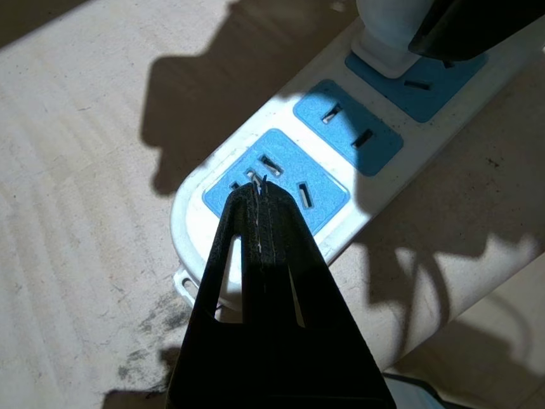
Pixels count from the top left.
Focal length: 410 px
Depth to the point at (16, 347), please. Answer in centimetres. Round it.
Maybe 15 centimetres.
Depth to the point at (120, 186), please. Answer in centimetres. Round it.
Maybe 18 centimetres.
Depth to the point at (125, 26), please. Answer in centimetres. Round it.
Maybe 21 centimetres.
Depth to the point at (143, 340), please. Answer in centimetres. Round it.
Maybe 16 centimetres.
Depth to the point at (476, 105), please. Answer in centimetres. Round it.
Maybe 16 centimetres.
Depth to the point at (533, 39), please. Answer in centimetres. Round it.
Maybe 17 centimetres.
